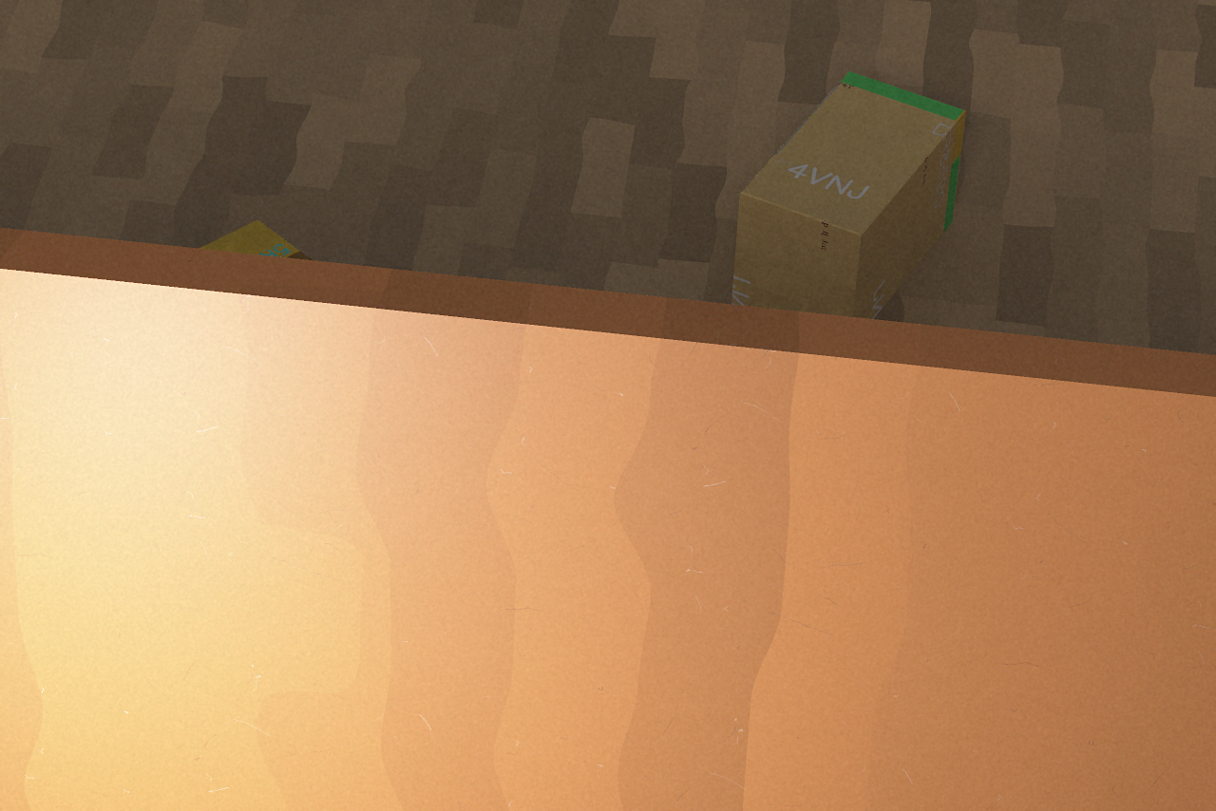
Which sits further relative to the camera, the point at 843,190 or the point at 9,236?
the point at 843,190

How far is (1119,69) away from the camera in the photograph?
2212 mm

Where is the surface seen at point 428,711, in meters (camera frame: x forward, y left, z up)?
(1.287, 0.059, -0.100)

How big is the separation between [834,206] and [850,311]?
0.06 m

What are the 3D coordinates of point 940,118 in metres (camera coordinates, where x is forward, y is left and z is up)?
(2.041, -0.173, 0.149)

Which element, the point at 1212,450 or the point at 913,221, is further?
the point at 913,221

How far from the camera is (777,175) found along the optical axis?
2.00m

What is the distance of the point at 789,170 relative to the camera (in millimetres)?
2000

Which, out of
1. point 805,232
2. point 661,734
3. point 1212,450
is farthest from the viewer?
point 805,232

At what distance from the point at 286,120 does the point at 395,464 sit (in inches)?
37.18

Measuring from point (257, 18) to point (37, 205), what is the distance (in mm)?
209

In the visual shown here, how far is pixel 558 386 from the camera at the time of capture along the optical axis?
1.19 meters

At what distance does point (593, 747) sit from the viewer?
1.29m

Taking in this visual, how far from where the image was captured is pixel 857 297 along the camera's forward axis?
1.99 m

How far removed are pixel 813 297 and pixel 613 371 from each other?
0.82 meters

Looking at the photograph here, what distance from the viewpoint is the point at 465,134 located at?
213.9cm

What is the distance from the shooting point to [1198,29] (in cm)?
224.6
